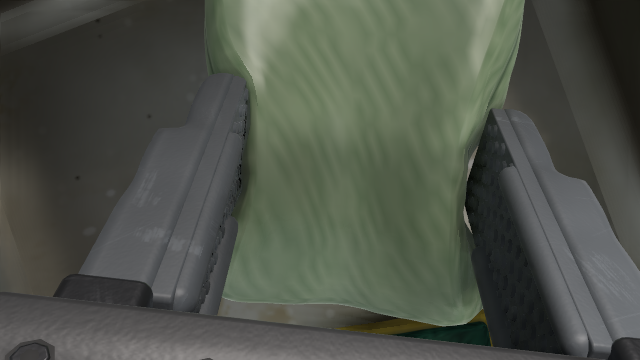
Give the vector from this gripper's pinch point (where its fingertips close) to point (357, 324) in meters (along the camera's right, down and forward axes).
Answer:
(0.011, 0.094, 0.187)

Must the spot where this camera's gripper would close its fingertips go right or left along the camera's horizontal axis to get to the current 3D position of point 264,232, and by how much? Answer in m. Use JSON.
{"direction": "left", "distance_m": 0.024}

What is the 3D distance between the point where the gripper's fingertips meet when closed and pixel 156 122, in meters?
0.22

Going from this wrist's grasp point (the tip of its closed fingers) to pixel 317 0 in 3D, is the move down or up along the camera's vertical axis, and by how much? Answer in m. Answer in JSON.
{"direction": "up", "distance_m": 0.035}

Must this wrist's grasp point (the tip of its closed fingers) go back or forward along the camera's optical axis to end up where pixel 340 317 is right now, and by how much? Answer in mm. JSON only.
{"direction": "forward", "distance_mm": 188}

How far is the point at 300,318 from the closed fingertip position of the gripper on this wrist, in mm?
211

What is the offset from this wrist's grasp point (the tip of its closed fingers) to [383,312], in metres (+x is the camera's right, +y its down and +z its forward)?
(0.006, 0.045, 0.001)

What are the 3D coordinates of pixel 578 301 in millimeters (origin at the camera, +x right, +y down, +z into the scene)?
(40, 19, 91)

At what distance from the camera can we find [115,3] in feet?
1.14

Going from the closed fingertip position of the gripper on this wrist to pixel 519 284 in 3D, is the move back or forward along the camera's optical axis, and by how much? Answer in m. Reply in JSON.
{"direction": "back", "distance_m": 0.039}

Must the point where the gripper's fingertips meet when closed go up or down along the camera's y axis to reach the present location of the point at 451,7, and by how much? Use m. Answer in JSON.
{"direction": "up", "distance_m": 0.031}

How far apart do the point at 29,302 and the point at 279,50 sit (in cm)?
9.4

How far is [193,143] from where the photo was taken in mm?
114

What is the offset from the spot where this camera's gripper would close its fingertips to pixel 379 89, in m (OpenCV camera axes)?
(0.004, -0.012, -0.006)

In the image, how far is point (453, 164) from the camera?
0.453ft

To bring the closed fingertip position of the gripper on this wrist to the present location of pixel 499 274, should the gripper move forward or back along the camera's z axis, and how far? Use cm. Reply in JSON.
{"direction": "back", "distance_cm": 2.8}

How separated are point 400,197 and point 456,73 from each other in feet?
0.11

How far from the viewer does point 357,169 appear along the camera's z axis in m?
0.15

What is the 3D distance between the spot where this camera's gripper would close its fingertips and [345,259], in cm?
3.1

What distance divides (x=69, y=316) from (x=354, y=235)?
9.4 cm
